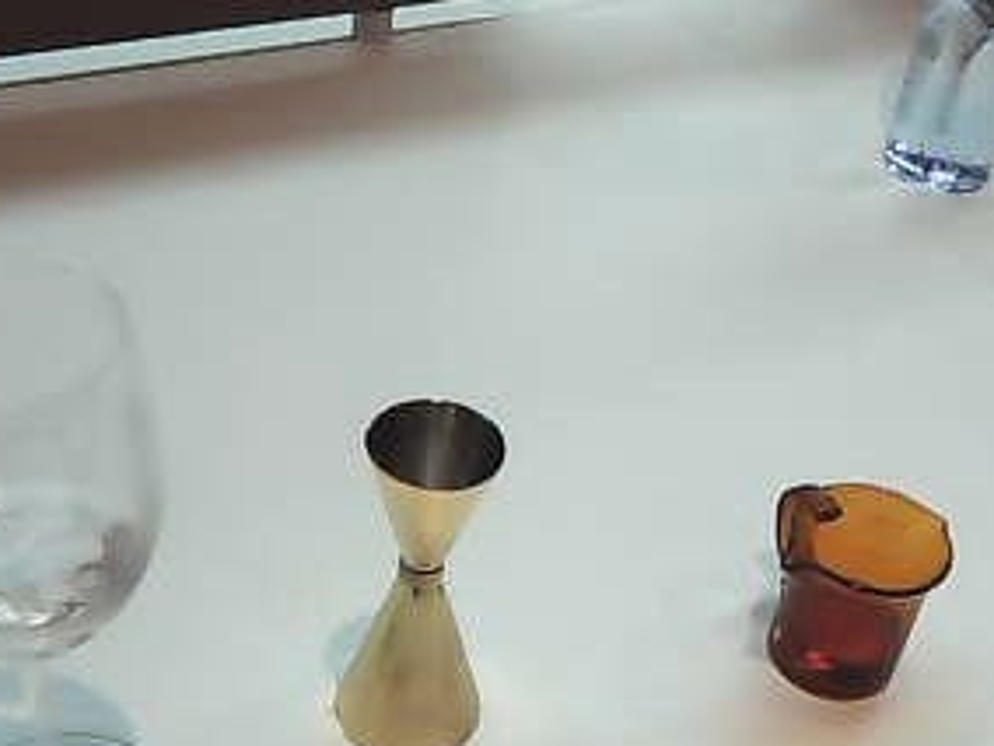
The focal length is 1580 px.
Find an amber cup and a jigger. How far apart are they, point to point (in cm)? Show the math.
Amber cup: at (866, 551), depth ≈ 58.1 cm
Jigger: at (407, 705), depth ≈ 54.4 cm
Offset in the image plane ≈ 17.3 cm
Depth offset = 58.1 − 54.4 = 3.7 cm
Total distance = √(offset in the image plane² + depth offset²) = √(17.3² + 3.7²) = 17.7 cm
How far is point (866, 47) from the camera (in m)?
0.995
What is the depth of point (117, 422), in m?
0.391
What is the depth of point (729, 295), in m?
0.781
